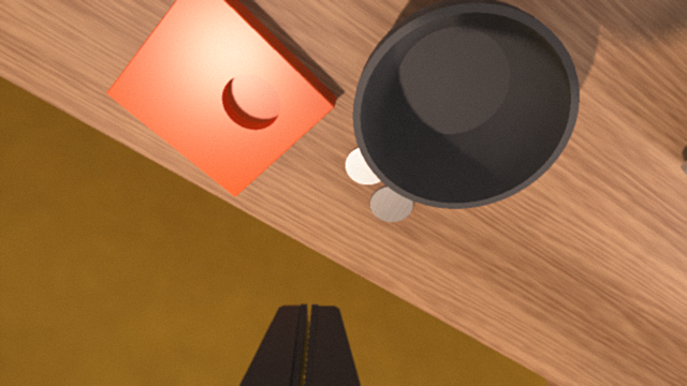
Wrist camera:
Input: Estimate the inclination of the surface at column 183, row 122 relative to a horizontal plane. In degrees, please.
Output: Roughly 0 deg.
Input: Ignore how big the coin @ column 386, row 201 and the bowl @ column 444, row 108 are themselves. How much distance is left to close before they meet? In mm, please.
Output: Roughly 28 millimeters.
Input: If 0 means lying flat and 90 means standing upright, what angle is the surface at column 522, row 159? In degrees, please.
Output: Roughly 81 deg.
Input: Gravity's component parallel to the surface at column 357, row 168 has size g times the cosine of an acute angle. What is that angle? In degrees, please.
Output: Roughly 90 deg.
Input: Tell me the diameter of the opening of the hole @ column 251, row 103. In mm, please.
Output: Roughly 29 millimeters.
